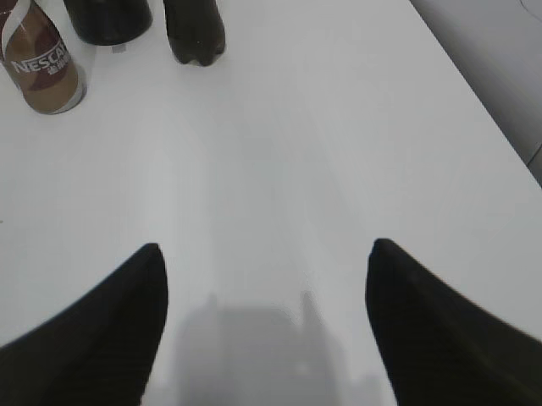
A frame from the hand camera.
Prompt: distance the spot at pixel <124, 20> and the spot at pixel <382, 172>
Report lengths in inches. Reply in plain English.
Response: A string stretched from the spot at pixel <124, 20> to the spot at pixel <382, 172> would measure 12.5 inches.

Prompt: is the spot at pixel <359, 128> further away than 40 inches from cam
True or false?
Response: False.

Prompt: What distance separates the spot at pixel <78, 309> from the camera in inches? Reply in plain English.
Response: Along the camera's viewing axis, the spot at pixel <78, 309> is 3.3 inches out.

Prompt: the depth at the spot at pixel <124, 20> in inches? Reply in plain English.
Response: The depth at the spot at pixel <124, 20> is 17.7 inches.

